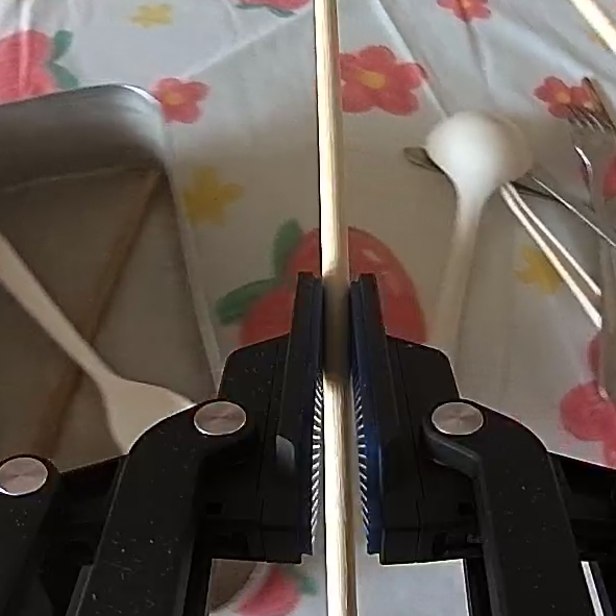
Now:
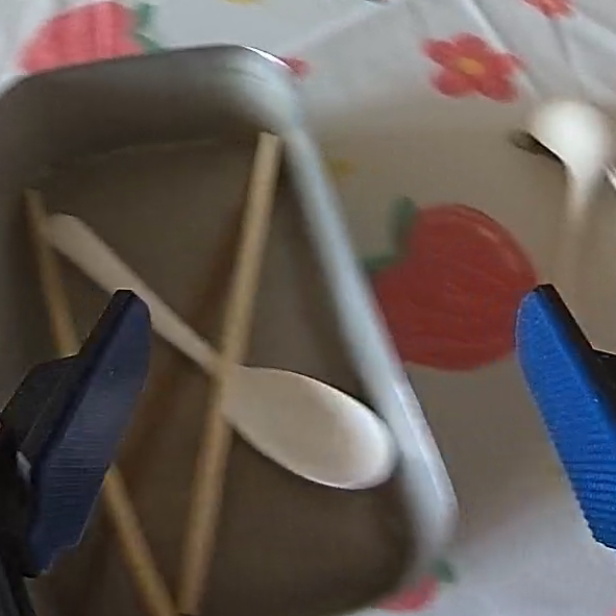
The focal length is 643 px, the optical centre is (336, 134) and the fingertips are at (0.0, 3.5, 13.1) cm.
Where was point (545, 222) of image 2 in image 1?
[433, 242]
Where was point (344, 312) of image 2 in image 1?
[205, 334]
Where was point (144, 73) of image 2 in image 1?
[36, 114]
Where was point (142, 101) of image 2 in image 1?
[38, 139]
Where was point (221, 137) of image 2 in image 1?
[122, 165]
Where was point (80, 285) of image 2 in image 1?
[7, 305]
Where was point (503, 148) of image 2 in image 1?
[398, 165]
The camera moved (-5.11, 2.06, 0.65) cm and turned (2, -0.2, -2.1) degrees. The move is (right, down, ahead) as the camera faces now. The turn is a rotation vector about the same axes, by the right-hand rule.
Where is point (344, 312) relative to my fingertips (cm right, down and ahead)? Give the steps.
In image 1: (205, 334)
Lens distortion: small
With the camera's turn undone = (205, 334) rotated by (-2, 0.2, 2.1) degrees = (198, 354)
Shift in x = 198 - 344 = -146 px
Pixels from centre = 198 - 336 = -138 px
Depth = (focal length · move right - pixels from centre · move ahead) / shift = (643 · (-5.11) - (-138) · 0.65) / (-146) = (-3285.73 - (-89.7)) / (-146) = -3196.03 / (-146) = 21.9 cm
Right of the camera = (x - centre x) · depth / focal length = (344 - 336) · 21.9 / 643 = 0.3 cm
Down from the camera = (y - centre y) · depth / focal length = (312 - 134) · 21.9 / 643 = 6.1 cm
Offset = (right, down, depth) - fingertips = (0.3, 6.1, 21.9) - (0.0, 3.5, 13.1) = (0.3, 2.6, 8.8) cm
If I closed now, would that point be between the fingertips? no
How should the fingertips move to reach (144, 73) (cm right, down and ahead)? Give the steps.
In image 1: (36, 114)
Lens distortion: too large to triangulate
Depth ≈ 25.1 cm
Right of the camera ≈ -7.8 cm
Down from the camera ≈ -2.5 cm
Offset = (right, down, depth) - fingertips = (-7.8, -2.5, 25.1) - (0.0, 3.5, 13.1) = (-7.8, -6.0, 12.0) cm
If I closed now, would that point be between the fingertips? no
